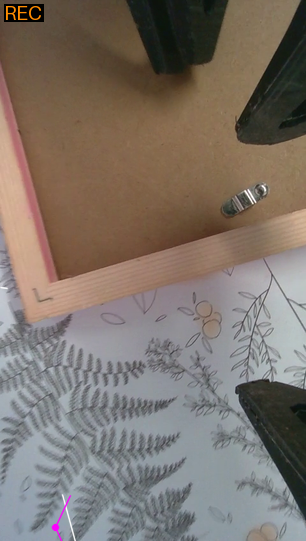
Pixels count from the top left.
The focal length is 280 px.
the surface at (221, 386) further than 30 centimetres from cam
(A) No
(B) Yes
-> A
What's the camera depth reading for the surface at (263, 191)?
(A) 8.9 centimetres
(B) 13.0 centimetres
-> B
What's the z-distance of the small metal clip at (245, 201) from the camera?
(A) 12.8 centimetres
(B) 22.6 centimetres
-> A
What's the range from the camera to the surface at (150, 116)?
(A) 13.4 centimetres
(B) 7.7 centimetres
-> A
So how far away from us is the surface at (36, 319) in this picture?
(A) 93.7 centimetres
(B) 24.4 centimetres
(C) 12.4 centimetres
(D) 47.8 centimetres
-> C
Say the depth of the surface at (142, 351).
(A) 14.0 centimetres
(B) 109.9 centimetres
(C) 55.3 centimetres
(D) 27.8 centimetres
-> A
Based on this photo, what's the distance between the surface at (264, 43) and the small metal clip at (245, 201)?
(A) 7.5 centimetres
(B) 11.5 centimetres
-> A
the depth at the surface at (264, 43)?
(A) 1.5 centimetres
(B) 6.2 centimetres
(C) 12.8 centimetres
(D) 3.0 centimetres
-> C
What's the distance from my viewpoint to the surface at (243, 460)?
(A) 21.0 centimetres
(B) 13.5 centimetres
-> B
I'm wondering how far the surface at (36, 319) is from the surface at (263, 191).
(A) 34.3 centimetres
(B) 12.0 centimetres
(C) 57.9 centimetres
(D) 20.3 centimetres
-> B
